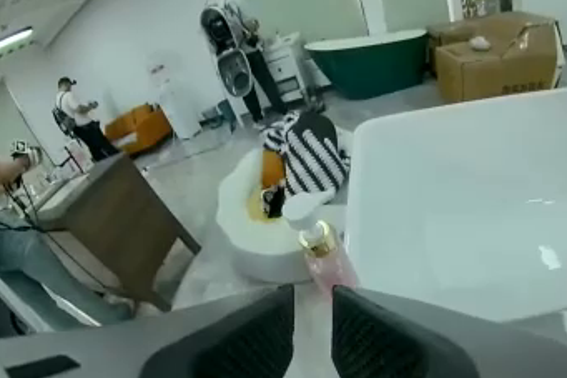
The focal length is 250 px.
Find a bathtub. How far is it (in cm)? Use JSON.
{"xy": [366, 65], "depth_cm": 217.3}
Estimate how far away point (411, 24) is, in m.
2.46
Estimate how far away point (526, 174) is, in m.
0.74
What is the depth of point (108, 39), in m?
2.83
